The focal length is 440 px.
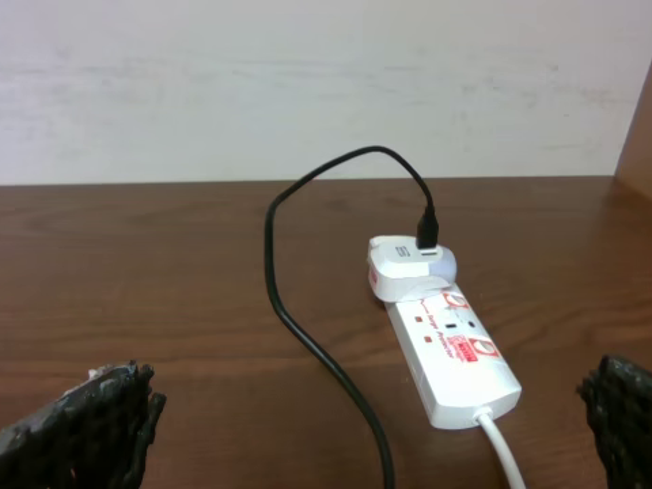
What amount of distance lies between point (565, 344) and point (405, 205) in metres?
0.27

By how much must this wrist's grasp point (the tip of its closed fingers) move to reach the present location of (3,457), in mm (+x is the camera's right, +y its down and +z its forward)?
(-52, -5, -30)

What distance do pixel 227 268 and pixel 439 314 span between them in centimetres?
20.6

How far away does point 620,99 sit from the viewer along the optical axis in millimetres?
625

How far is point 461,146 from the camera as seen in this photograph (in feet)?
2.05

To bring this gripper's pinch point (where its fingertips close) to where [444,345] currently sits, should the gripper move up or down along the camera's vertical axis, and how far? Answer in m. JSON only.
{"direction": "down", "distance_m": 0.037}

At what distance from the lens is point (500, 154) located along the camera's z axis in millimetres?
638

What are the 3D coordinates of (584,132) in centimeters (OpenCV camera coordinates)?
(39.5, -17.1, 64.0)

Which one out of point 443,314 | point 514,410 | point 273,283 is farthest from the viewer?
point 273,283

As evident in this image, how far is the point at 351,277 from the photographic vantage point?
420mm

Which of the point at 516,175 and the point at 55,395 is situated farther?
the point at 516,175

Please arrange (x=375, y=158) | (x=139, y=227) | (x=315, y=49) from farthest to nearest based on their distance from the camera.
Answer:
(x=375, y=158)
(x=315, y=49)
(x=139, y=227)

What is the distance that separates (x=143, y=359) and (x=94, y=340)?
0.05 meters

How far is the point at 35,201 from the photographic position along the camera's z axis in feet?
1.78

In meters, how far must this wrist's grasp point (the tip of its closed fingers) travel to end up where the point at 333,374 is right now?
0.23

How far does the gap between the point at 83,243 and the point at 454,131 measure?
1.576ft

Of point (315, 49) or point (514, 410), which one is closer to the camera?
point (514, 410)

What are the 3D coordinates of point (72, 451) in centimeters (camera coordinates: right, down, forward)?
(-4.1, 3.3, 7.4)

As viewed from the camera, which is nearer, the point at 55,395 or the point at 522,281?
the point at 55,395

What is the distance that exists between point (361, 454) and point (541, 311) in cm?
22.0

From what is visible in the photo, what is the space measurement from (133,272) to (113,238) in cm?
7.3

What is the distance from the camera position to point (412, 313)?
1.111ft

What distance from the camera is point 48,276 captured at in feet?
1.36

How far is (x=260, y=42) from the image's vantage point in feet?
1.73

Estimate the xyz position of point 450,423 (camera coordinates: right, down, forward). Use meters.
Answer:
(0.079, 0.113, 0.272)

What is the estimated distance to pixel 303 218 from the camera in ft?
1.72

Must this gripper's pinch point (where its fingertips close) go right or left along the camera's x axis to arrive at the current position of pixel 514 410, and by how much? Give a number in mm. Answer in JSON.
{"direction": "right", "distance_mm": 121}
